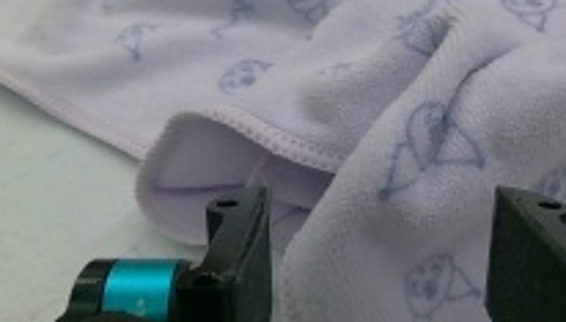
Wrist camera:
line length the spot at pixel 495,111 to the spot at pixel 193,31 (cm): 15
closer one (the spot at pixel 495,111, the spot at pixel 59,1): spot at pixel 495,111
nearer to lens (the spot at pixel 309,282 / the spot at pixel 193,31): spot at pixel 309,282
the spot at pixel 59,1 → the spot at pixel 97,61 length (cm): 5
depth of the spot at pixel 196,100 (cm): 24
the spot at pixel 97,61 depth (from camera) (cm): 26
